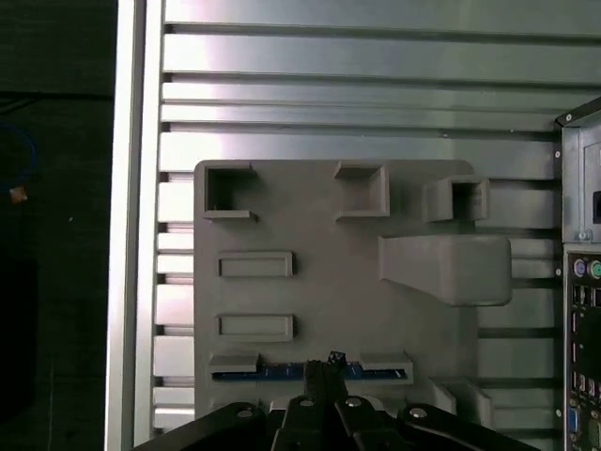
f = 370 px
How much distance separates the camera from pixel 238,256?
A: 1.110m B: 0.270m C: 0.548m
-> B
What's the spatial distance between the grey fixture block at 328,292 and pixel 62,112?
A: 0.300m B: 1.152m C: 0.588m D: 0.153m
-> B
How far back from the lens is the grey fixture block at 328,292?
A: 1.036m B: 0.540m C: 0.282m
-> C
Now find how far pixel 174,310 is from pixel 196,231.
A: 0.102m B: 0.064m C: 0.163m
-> B
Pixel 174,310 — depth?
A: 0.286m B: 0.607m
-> A
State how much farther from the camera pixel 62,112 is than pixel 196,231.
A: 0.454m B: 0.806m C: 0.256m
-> B
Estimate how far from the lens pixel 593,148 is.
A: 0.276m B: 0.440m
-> A
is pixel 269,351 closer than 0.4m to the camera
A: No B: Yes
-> B
